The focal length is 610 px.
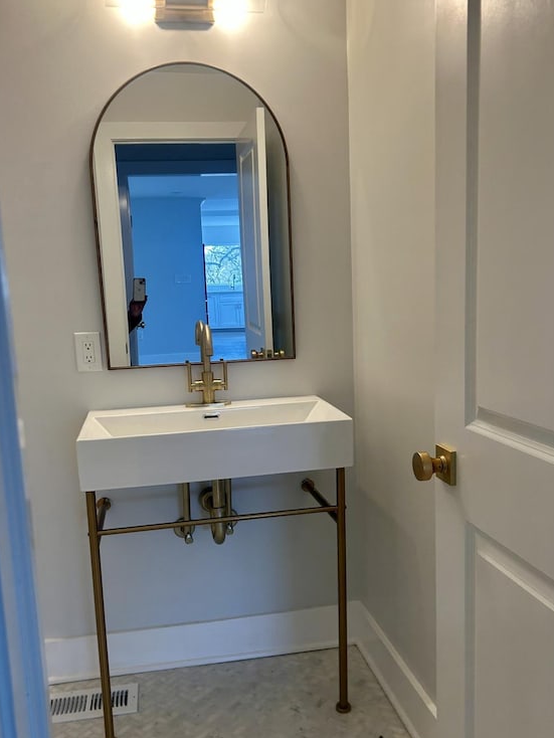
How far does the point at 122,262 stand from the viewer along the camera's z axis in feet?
6.02

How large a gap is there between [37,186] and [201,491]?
1053 millimetres

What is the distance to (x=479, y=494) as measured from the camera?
965 millimetres

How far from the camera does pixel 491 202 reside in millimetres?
877

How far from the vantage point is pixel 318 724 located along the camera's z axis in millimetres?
1712

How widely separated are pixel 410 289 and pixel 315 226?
529 mm

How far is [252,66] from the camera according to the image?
1842 millimetres

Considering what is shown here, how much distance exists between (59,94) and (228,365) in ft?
3.04

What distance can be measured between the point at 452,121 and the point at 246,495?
1.38 metres

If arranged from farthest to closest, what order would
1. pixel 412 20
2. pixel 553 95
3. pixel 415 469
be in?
pixel 412 20, pixel 415 469, pixel 553 95

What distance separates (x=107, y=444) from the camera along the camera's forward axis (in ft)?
5.06

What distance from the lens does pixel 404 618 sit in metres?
1.72

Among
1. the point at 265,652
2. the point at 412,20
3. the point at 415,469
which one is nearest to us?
the point at 415,469

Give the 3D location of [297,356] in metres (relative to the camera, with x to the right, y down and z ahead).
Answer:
(0.07, -0.04, 1.98)

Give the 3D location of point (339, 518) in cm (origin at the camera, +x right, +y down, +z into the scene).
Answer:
(18, 42, 171)

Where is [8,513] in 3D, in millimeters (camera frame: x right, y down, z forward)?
(-203, 109, 463)

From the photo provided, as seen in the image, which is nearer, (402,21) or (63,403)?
(402,21)

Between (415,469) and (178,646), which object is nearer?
(415,469)

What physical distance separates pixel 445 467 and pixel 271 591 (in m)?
1.22

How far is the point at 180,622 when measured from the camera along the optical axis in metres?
2.02

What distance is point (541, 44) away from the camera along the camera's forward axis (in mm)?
742

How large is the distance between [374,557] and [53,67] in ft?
5.81

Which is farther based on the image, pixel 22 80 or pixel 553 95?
pixel 22 80
